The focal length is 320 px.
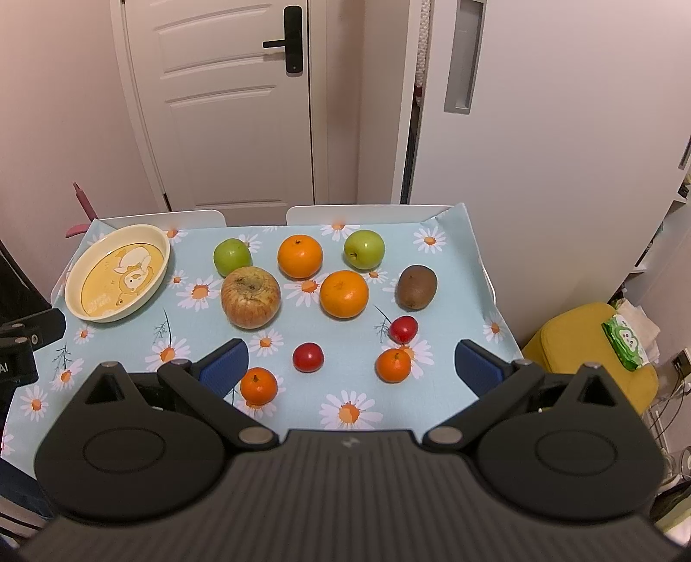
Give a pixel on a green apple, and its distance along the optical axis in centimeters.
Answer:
[232,257], 40.8 centimeters

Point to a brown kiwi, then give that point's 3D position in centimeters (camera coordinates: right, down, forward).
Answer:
(417,288), at (8.3, 2.7, 38.5)

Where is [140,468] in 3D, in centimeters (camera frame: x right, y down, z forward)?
(-3.7, 3.6, 4.0)

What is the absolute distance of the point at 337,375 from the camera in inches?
13.28

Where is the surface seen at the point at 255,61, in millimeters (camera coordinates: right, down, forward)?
(-356, -782, 1012)

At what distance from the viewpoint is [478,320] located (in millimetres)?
388

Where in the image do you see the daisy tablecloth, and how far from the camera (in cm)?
(302,415), 30.2 cm

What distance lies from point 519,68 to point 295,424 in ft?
1.926

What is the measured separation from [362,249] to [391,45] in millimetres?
381

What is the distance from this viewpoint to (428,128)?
47.6cm

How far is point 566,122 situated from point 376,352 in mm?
533

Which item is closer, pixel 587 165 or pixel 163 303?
pixel 163 303

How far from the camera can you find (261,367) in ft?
1.110

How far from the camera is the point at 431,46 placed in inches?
14.89

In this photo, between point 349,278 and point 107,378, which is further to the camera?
point 349,278

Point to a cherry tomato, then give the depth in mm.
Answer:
(308,357), 324 mm

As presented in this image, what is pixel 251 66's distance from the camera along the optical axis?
1.027 meters

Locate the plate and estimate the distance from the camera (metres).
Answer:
[117,277], 0.414 metres

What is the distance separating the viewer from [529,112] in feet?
1.469

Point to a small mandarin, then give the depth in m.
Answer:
(258, 386), 0.296 m

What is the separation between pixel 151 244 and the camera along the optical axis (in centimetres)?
46.2

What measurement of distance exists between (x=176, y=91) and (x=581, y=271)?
63.37 inches

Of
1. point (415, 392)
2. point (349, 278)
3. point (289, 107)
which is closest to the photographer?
point (415, 392)
